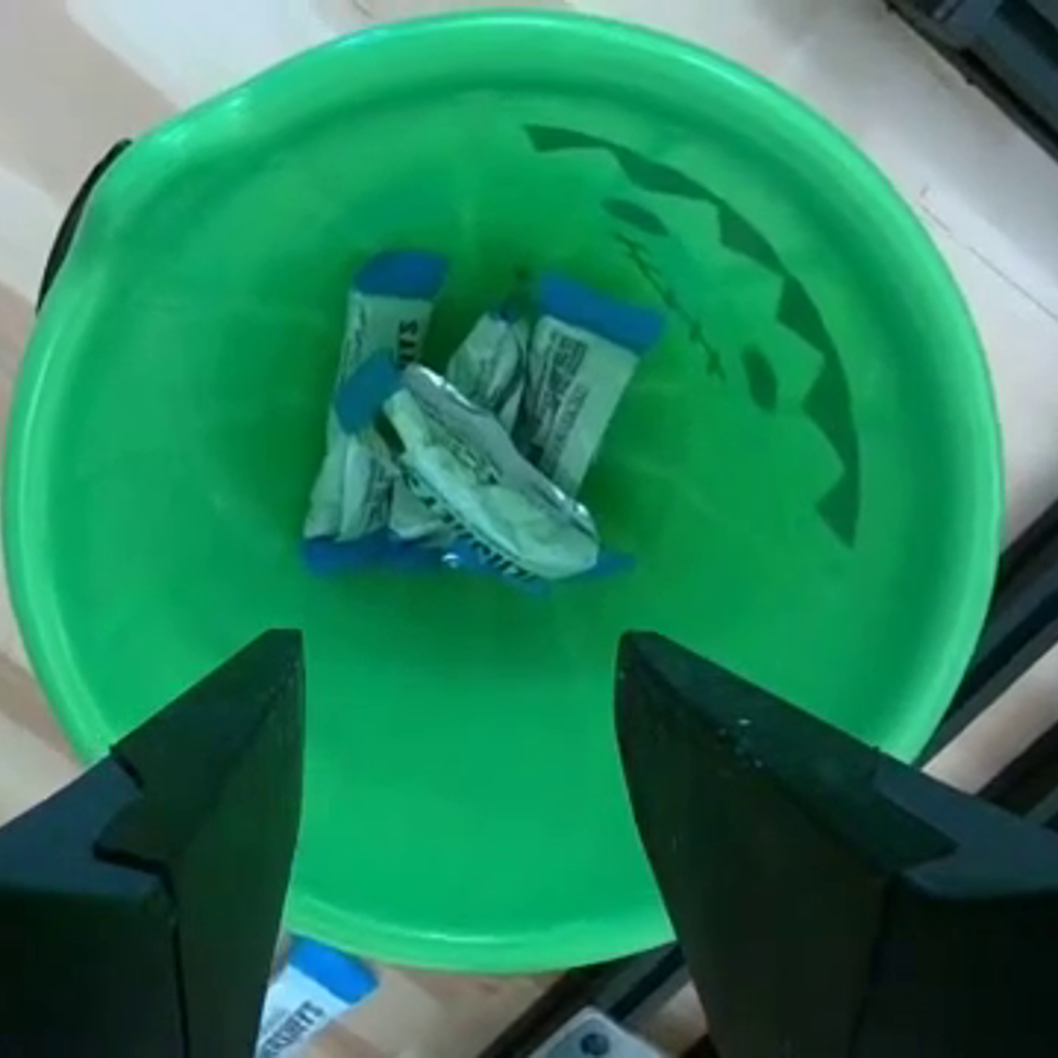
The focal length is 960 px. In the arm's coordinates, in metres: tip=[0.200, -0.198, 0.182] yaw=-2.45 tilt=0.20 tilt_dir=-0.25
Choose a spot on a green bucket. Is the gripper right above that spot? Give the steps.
Green bucket: pixel (521, 142)
Going straight down, the gripper lands at: (501, 484)
Error right in the picture ≈ 0.003 m
Error up in the picture ≈ 0.074 m
Picture right, in the arm's axes = (cos(yaw), sin(yaw)) = (cos(-2.45), sin(-2.45)) = (-0.770, -0.638)
Picture up, in the arm's axes = (-sin(yaw), cos(yaw)) = (0.638, -0.770)
Move = error right × picture right + error up × picture up = 0.003 × (-0.770, -0.638) + 0.074 × (0.638, -0.770) = (0.045, -0.059) m
Goal = tip + move = (0.200, -0.198) + (0.045, -0.059) = (0.245, -0.257) m
Length of the move = √(0.045² + (-0.059)²) = 0.074 m
Lined up (within 0.02 m)? 0.074 ≥ 0.02, so no
